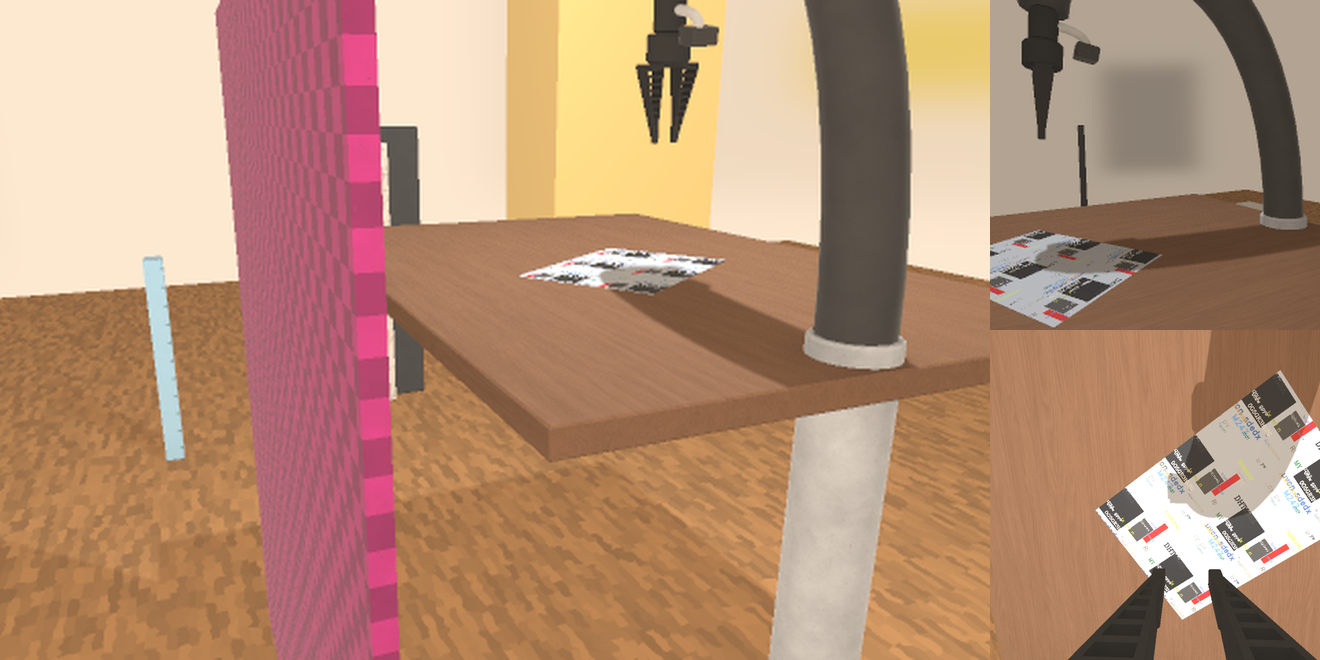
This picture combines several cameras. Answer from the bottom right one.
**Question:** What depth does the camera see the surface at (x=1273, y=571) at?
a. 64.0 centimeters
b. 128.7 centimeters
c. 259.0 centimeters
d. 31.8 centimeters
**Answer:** d

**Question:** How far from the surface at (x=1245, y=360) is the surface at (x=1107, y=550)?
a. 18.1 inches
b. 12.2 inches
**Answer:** b

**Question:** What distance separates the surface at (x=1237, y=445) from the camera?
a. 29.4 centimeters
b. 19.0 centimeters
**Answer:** a

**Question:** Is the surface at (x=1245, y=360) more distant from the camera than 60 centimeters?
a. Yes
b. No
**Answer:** b

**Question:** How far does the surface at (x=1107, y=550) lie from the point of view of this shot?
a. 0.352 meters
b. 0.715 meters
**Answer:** a

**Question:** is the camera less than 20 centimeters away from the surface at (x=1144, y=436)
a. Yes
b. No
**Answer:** b

